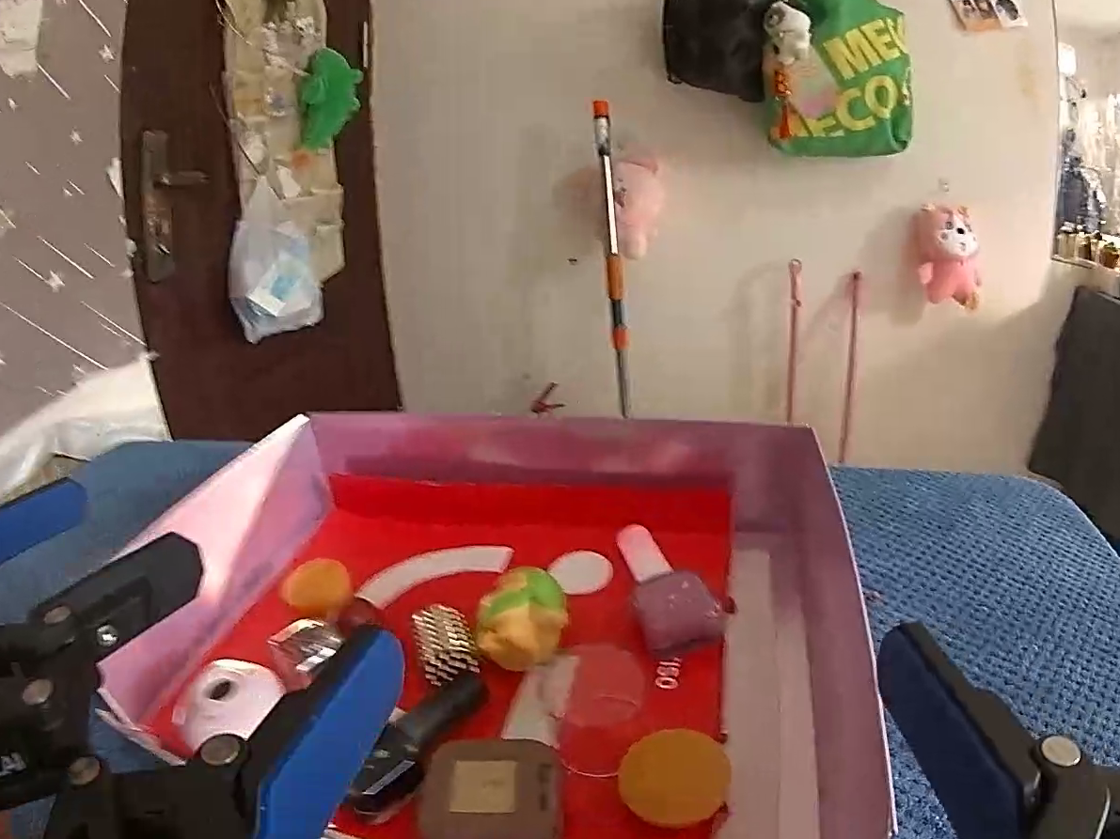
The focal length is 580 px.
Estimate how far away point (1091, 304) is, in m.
1.063
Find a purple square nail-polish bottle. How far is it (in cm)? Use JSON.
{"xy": [681, 614], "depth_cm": 23.9}
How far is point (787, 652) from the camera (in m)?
0.243
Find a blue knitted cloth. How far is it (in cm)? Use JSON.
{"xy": [1020, 589], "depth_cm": 26.4}
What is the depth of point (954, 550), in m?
0.302
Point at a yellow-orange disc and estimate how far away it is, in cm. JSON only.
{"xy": [675, 775], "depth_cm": 17.1}
